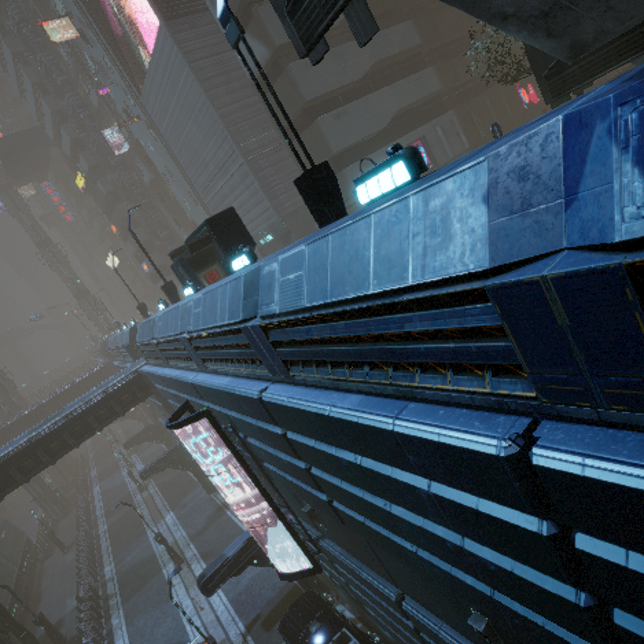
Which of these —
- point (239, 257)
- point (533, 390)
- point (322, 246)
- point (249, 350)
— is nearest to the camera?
point (533, 390)

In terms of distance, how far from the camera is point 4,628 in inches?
913

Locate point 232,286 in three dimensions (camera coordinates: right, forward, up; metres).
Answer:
(-1.84, 9.25, 0.75)

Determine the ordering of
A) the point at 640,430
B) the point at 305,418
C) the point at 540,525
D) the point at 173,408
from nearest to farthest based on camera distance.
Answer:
the point at 640,430 < the point at 540,525 < the point at 305,418 < the point at 173,408

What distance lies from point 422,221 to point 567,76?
9.54 metres

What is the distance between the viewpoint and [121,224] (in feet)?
167

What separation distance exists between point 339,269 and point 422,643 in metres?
10.2

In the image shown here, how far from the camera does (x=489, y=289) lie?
3370 millimetres

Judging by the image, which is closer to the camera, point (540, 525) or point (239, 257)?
point (540, 525)

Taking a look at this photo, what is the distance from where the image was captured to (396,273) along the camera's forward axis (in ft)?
14.5

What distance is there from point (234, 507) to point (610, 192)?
107ft

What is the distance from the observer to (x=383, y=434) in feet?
17.5

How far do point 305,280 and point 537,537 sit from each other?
408 cm

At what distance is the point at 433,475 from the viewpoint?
16.2 feet

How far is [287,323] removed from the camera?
22.6 feet

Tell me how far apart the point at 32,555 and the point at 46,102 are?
43.4 m

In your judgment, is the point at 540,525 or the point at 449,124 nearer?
the point at 540,525

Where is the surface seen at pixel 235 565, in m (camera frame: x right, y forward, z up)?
(-3.34, 17.28, -9.47)

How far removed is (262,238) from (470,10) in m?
22.6

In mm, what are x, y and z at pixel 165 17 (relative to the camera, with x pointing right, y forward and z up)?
(-8470, 24320, 16593)

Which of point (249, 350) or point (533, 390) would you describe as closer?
point (533, 390)

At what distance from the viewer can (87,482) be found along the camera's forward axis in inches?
2208

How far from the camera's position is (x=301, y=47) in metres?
7.53
